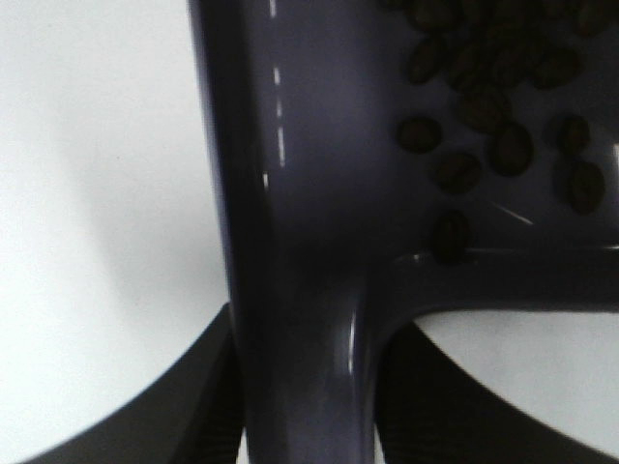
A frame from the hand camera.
<question>Along the viewing direction, how far away is the spot at (508, 30)? I need it in mm. A rough figure will do. Answer in JSON.</question>
<answer>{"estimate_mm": 104}</answer>
<question>In three-dimensional space, how far apart are the spot at (508, 30) and the spot at (338, 351)? I need it in mm. A rough figure will do. Answer in JSON.</question>
<answer>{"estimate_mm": 88}</answer>
<question>how about the coffee beans at pixel (511, 150), is it farther than 70 millimeters from the camera
Answer in JSON.</question>
<answer>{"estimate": true}</answer>
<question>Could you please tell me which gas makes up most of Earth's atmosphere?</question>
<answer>Nitrogen makes up most of Earth's atmosphere.</answer>
<question>The coffee beans at pixel (511, 150) is how far from the spot at (374, 317)? I need it in mm. A rough figure will do. Answer in JSON.</question>
<answer>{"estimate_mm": 51}</answer>
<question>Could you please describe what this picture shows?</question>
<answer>A dark scoop or tray with a handle holds a number of dark brown coffee beans above a pale surface, with black gripper fingers at the bottom edge.</answer>
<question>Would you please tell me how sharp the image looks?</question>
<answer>Somewhat soft and slightly blurry.</answer>
